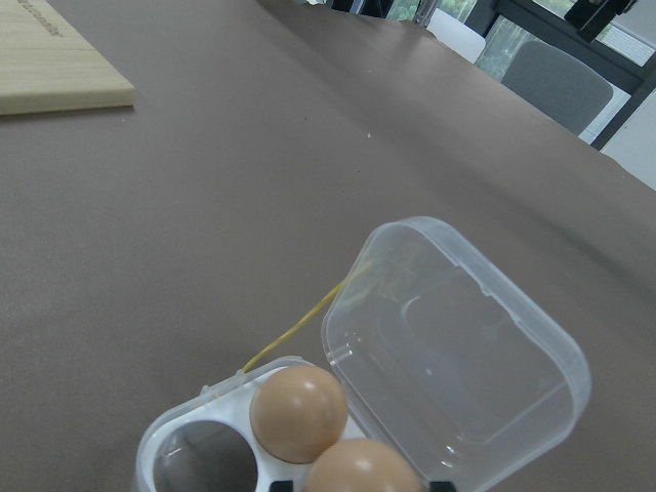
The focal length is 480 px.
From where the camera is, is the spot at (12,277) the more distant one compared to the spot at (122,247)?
No.
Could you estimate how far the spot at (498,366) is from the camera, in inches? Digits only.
8.9
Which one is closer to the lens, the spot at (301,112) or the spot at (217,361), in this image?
spot at (217,361)
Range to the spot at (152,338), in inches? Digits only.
10.1
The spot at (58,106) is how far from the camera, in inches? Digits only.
14.3
